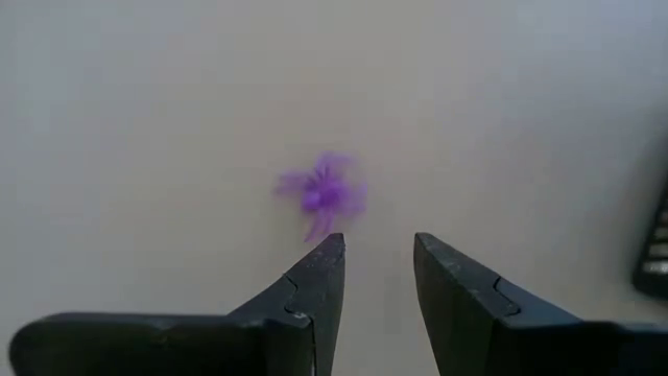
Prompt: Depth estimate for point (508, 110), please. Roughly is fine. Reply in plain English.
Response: It's 14 centimeters away.

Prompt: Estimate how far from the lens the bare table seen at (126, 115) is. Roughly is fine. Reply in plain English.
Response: Maybe 13 centimeters.

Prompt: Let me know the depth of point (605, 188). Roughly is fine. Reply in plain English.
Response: 14 centimeters, roughly.

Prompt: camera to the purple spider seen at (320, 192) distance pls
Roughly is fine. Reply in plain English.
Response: The purple spider seen at (320, 192) sits about 13 centimeters away.

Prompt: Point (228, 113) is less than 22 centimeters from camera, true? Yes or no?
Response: Yes

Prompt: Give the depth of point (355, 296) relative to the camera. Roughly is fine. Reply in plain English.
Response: About 13 centimeters.

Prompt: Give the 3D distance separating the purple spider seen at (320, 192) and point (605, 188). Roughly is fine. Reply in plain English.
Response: Close to 12 centimeters.

